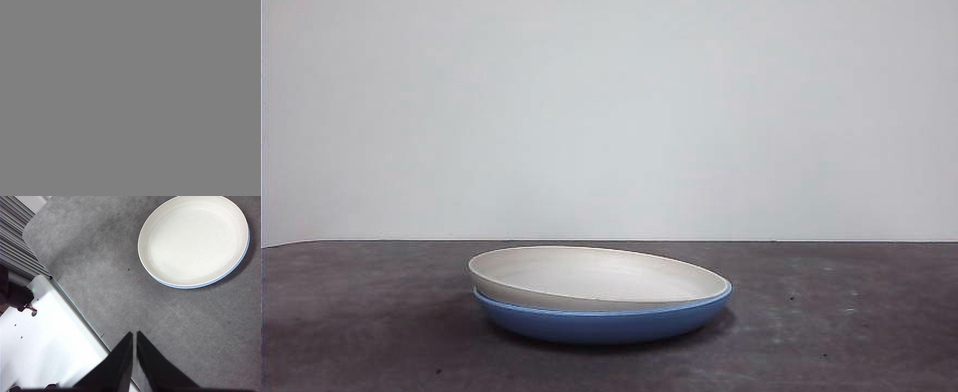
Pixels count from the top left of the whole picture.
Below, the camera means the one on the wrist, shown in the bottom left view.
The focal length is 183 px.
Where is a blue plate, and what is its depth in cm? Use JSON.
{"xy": [241, 257], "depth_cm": 30.5}
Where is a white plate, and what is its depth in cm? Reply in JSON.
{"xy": [192, 239], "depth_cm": 37.6}
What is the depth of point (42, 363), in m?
0.423
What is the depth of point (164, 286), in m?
0.374
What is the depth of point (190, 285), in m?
0.325
